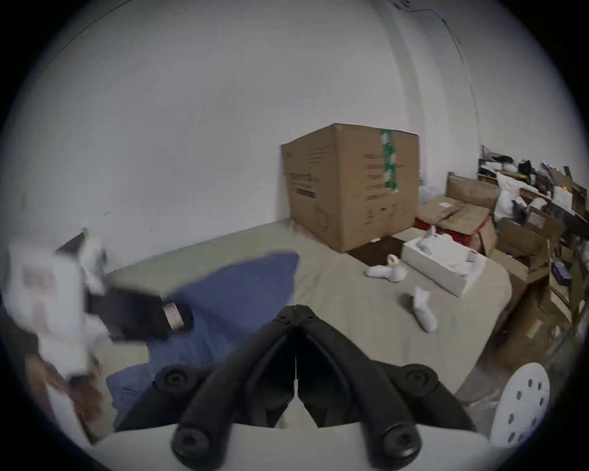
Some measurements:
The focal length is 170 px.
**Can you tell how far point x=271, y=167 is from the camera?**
The camera is separated from point x=271, y=167 by 104.8 centimeters.

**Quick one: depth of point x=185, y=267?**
In this image, the depth of point x=185, y=267 is roughly 73.6 centimeters.

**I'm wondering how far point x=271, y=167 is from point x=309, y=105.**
The distance from point x=309, y=105 to point x=271, y=167 is 53.1 centimeters.

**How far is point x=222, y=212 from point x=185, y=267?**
Straight-line distance, point x=222, y=212 to point x=185, y=267: 42.5 centimeters.

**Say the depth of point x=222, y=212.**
From the lens, point x=222, y=212 is about 102.7 centimeters away.

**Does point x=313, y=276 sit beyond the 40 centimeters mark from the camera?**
Yes

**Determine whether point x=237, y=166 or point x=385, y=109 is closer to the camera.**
Depth-wise, of point x=237, y=166 and point x=385, y=109, the nearer is point x=237, y=166.

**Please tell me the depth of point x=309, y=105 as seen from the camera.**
Relative to the camera, point x=309, y=105 sits at a depth of 97.2 centimeters.

